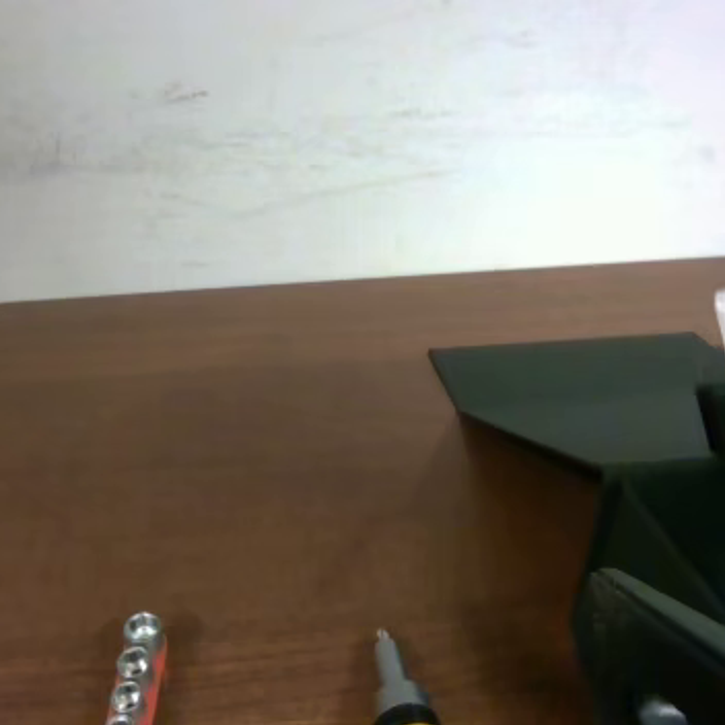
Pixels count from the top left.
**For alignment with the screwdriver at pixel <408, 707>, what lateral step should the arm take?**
Right 51 millimetres.

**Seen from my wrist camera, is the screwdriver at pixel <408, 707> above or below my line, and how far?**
Down 139 millimetres.

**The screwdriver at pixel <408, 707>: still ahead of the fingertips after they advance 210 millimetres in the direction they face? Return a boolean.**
False

